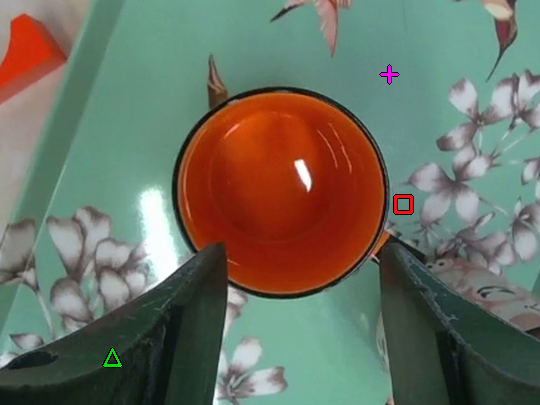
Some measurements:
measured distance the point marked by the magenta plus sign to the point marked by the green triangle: 10.4 inches
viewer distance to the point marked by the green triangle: 3.0 inches
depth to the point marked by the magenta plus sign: 11.9 inches
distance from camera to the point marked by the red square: 12.3 inches
